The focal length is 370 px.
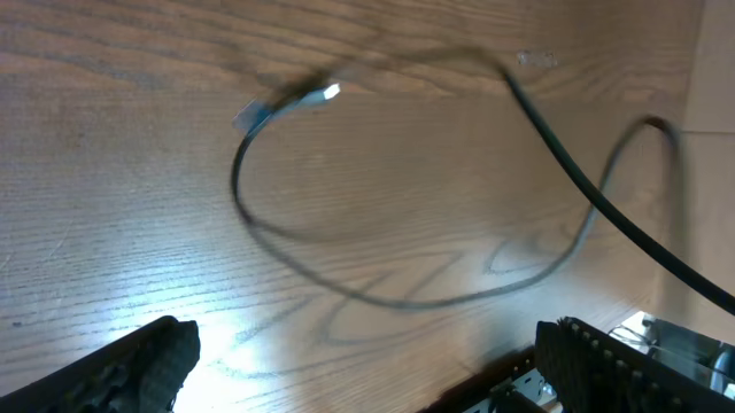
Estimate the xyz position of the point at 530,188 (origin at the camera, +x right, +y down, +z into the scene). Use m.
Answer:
(0.213, -0.024, 0.497)

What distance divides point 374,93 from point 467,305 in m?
0.29

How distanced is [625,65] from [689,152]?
0.32m

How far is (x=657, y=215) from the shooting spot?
2.524ft

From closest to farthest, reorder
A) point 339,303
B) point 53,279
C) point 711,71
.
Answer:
point 53,279
point 339,303
point 711,71

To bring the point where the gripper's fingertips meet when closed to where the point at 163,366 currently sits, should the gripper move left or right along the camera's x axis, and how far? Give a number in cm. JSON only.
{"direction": "left", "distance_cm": 4.7}

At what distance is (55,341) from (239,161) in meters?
0.17

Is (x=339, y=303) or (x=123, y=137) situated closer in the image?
(x=123, y=137)

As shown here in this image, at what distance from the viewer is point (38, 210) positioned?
22.3 cm

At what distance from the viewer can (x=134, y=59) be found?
0.767 feet

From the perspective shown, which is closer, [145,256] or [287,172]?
[145,256]

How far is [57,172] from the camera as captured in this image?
224 mm

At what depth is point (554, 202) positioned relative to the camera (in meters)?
0.54

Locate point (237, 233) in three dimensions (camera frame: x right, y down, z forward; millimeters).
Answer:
(-104, 21, 292)

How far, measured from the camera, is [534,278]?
54.8 centimetres

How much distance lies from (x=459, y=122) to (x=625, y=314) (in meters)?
0.66

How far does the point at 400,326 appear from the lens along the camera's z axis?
0.41 metres

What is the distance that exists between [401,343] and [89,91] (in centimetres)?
36.3

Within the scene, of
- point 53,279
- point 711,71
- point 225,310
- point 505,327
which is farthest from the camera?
point 711,71

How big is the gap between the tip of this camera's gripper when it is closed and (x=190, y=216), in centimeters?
22.0

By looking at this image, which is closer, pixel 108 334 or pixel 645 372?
pixel 645 372

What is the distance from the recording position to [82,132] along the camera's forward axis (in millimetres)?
227

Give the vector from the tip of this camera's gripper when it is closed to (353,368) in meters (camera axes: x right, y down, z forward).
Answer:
(-0.017, 0.136, 0.294)

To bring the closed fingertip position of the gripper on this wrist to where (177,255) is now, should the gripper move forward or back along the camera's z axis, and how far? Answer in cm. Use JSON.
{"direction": "forward", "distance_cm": 17.6}

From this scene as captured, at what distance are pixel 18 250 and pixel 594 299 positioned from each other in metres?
0.79

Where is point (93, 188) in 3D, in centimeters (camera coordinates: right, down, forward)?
(-17.7, -1.2, 23.6)

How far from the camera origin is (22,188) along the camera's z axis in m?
0.22
